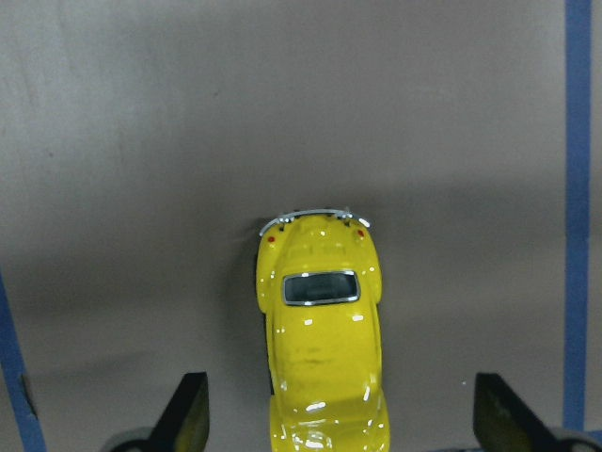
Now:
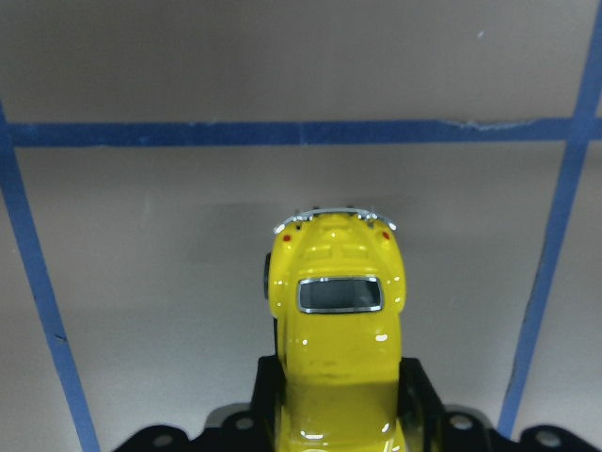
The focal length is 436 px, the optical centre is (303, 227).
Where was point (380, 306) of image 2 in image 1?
moved
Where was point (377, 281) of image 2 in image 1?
moved
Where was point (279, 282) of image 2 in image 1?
moved
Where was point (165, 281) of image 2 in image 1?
out of view
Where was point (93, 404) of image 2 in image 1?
out of view
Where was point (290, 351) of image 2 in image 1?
moved
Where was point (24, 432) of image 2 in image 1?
out of view
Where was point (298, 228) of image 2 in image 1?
moved
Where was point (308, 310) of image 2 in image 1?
moved
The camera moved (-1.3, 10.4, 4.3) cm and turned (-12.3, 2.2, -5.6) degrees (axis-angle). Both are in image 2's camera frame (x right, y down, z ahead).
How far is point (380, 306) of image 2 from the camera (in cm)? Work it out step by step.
Match in image 1: it moved, so can't triangulate
Depth: about 13.8 cm
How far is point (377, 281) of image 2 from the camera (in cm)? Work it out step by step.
Match in image 1: it moved, so can't triangulate
Depth: about 14.0 cm
